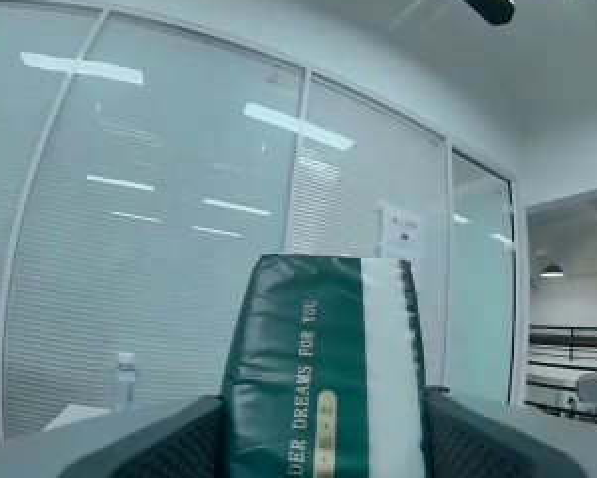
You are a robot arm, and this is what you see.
how far is the spot at x=352, y=397 from the spot at x=443, y=193 in real life Answer: 2.008 m
Estimate the distance between the camera and the spot at x=129, y=80. Answer: 1.190 m
Say how far the spot at x=129, y=80 is from the spot at x=373, y=413. Answer: 1.565 m
Estimate the real-world distance between the spot at x=346, y=332 and the spot at x=564, y=123. Answer: 3.083 m
How far does the camera sit from the spot at x=373, y=413? Answer: 0.079 m
I'd like the distance from the camera to the spot at x=443, y=193. Answer: 1.827 m
